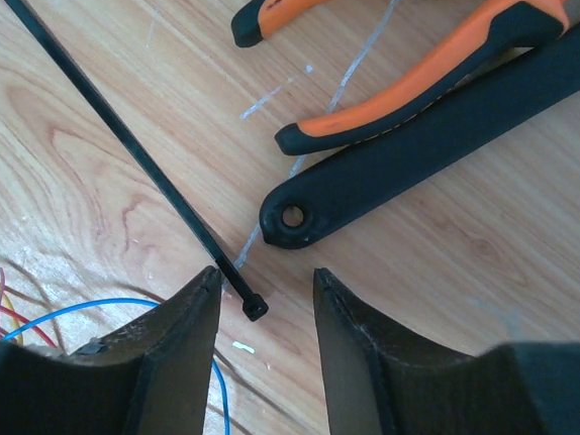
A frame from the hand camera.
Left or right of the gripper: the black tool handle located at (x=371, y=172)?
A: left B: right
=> B: right
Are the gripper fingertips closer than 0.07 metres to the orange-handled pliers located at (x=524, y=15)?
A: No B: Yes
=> A: No
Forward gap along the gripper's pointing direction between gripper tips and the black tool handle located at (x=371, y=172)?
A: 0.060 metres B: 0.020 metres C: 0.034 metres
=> B: 0.020 metres
